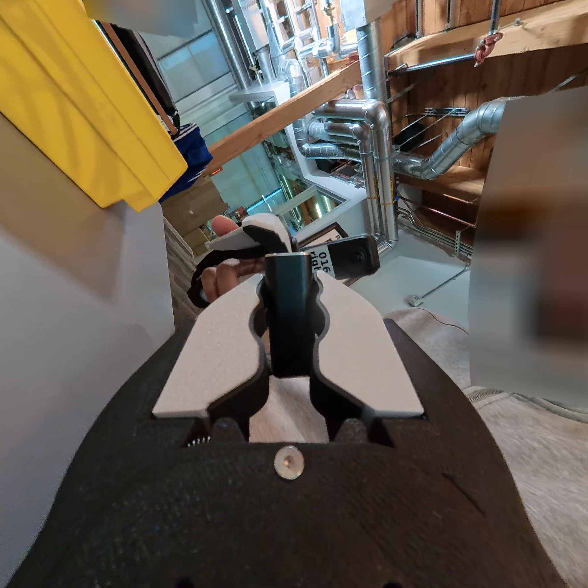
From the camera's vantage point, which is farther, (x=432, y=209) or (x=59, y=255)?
(x=432, y=209)

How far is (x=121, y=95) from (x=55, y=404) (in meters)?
0.247

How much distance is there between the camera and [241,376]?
0.072 meters

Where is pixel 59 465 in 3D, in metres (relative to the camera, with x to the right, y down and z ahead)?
(-0.090, 0.066, 0.095)

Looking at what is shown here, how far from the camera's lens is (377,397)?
67mm

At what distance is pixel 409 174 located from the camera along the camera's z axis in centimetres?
258.4

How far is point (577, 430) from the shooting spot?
0.212m

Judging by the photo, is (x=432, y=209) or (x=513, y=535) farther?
(x=432, y=209)

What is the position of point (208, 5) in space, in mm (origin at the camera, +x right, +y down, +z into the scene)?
(-1502, -5119, 4368)

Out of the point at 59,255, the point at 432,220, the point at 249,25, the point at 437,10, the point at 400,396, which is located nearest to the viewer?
the point at 400,396

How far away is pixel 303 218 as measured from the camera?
195.98 inches

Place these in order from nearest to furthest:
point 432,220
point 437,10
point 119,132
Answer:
point 119,132 → point 437,10 → point 432,220

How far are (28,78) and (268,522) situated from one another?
12.71 inches

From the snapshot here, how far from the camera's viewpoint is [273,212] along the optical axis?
13.780 ft

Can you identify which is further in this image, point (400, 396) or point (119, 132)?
point (119, 132)

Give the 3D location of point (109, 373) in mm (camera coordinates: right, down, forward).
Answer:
(-107, 46, 144)

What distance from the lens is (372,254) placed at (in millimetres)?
259

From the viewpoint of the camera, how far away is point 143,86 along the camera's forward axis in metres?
1.204

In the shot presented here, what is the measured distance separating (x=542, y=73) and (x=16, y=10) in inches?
121.33

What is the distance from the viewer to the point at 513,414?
0.231 metres

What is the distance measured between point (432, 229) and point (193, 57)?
5.704 metres

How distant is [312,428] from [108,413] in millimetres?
239

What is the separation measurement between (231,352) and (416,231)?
3.756m
